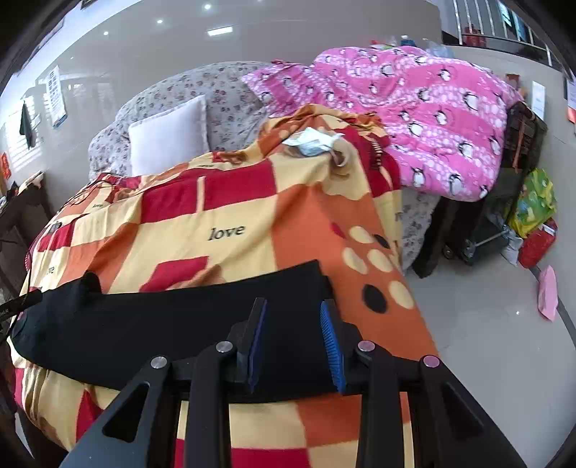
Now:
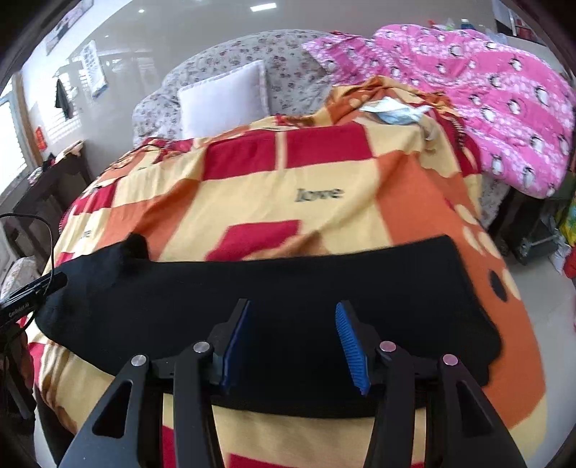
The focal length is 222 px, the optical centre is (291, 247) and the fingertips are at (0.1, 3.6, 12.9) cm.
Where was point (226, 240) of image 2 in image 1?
[155, 275]
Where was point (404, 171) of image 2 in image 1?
[302, 203]
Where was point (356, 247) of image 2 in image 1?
[246, 275]
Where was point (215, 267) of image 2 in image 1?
[142, 296]
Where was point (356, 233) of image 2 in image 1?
[249, 263]
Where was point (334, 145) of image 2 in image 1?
[245, 185]
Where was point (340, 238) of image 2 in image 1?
[236, 268]
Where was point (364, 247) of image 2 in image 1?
[253, 275]
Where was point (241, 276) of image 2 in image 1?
[158, 302]
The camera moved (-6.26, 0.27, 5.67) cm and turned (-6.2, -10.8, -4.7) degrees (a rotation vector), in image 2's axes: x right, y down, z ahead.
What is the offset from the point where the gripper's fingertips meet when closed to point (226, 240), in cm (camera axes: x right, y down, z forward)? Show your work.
In image 1: (155, 275)
Lens distortion: too large to triangulate
Depth ≈ 22.9 cm
Right of the camera ≈ -7.0 cm
Down from the camera ≈ -0.7 cm
Offset = (right, down, depth) − fingertips = (-7.0, -0.7, 22.9) − (0.1, 3.6, 12.9) = (-7.1, -4.3, 10.0) cm
Between the fingers? no
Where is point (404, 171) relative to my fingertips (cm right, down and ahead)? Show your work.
In image 1: (302, 203)
Lens distortion: too large to triangulate
Depth ≈ 23.8 cm
Right of the camera ≈ 14.0 cm
Down from the camera ≈ -9.4 cm
Offset = (right, down, depth) − fingertips = (14.0, -9.4, 23.8) − (0.1, 3.6, 12.9) = (13.9, -13.0, 10.9) cm
Between the fingers? no
